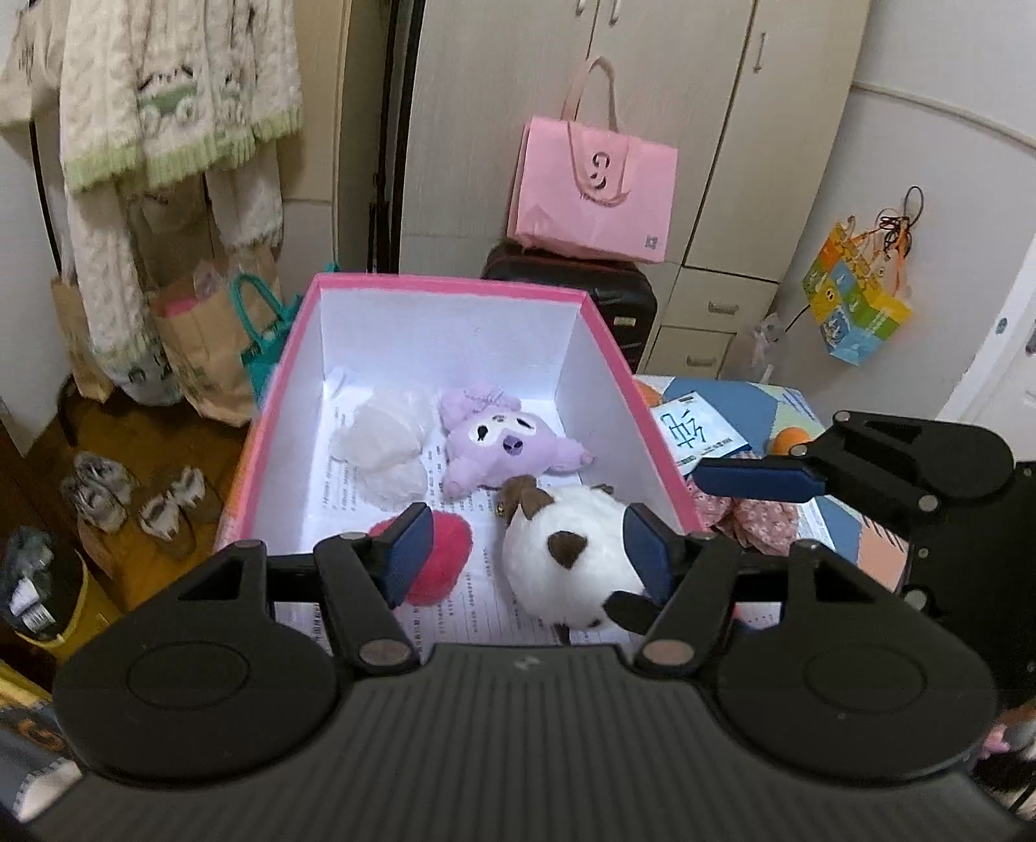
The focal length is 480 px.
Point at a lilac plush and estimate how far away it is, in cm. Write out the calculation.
Position in the image: (494, 445)
Opposite edges: (446, 452), (584, 449)
Apparent size = √((584 - 446)² + (452 - 449)²) = 138 px
Actual size ≈ 9.8 cm
Distance = focal length × actual size / apparent size = 480 × 9.8 / 138 = 34.1 cm
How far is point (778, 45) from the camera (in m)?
0.761
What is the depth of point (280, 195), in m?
0.976
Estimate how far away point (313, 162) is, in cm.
95.8
